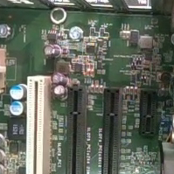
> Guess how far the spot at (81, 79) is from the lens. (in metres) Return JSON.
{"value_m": 0.204}
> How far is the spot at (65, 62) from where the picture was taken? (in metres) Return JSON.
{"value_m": 0.204}
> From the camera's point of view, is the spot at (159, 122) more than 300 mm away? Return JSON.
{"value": false}
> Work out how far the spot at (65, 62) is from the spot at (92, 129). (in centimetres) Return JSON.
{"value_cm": 4.2}
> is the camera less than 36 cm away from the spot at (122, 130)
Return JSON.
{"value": true}
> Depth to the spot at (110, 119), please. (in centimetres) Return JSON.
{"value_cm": 20.1}
